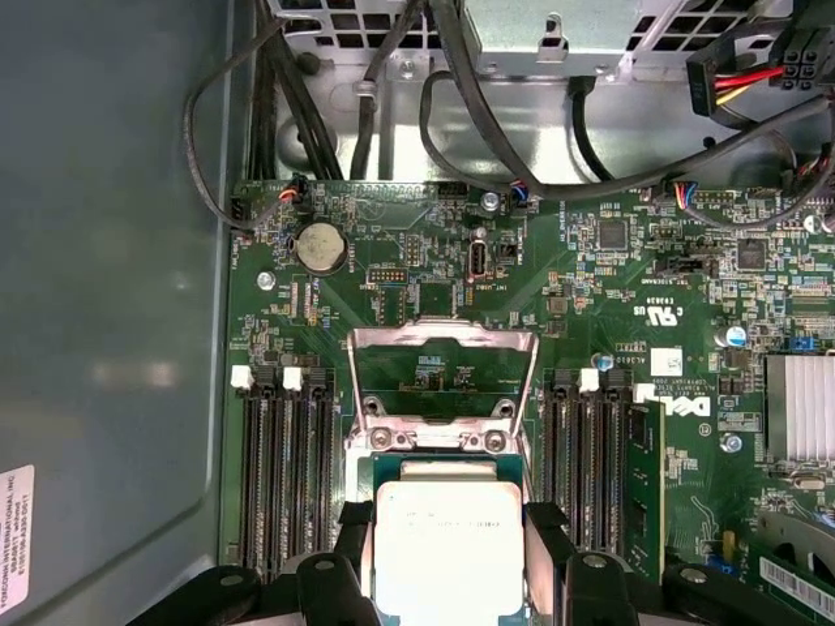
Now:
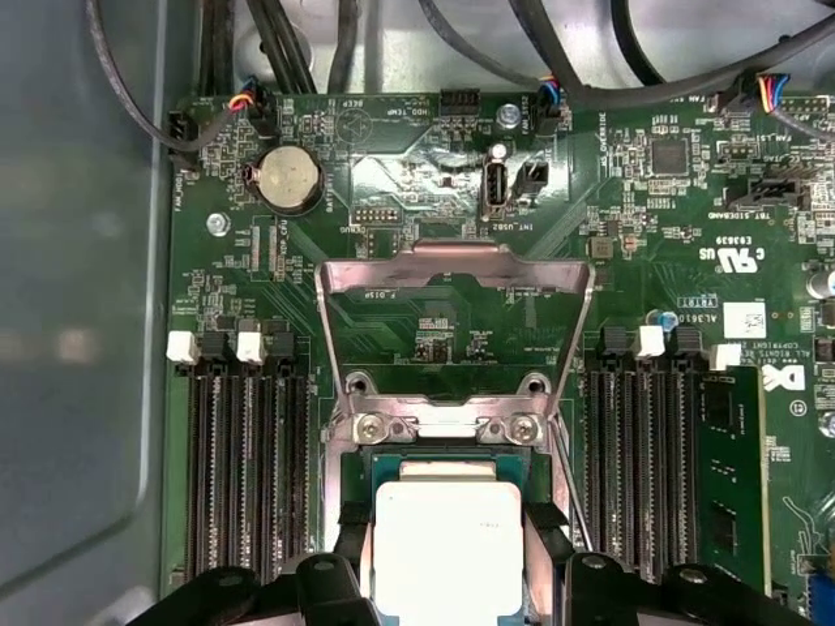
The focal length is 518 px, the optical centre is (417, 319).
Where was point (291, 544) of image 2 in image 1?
[319, 525]
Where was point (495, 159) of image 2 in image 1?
[477, 239]
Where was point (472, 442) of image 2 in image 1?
[457, 451]
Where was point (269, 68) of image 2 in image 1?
[304, 153]
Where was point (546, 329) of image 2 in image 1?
[514, 366]
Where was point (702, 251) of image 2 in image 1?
[636, 308]
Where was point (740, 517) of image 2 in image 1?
[648, 510]
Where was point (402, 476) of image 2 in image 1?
[403, 475]
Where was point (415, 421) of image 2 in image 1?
[414, 435]
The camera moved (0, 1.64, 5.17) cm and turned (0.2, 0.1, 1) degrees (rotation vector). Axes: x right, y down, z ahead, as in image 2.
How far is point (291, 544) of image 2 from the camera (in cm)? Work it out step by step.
Match in image 1: (319, 525)
Lens distortion: small
With the camera's turn undone = (319, 525) rotated by (-0.2, -0.1, -1) degrees = (322, 529)
Parallax in x = 322 - 291 = 31 px
Pixels from centre = 322 - 417 = -95 px
Depth = (focal length * move right - pixels from centre * move ahead) / parallax = (518 * 0 - (-95) * 5.17) / 31 = (0 - (-491.15)) / 31 = 491.15 / 31 = 15.8 cm
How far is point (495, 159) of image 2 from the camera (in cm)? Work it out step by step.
Match in image 1: (477, 239)
Lens distortion: small
With the camera's turn undone = (477, 239) rotated by (-0.2, -0.1, -1) degrees = (475, 240)
Parallax in y = 240 - 159 = 81 px
Pixels from centre = 240 - 319 = -79 px
Depth = (focal length * move down - pixels from centre * move ahead) / parallax = (518 * 1.64 - (-79) * 5.17) / 81 = (849.52 - (-408.43)) / 81 = 1257.95 / 81 = 15.5 cm
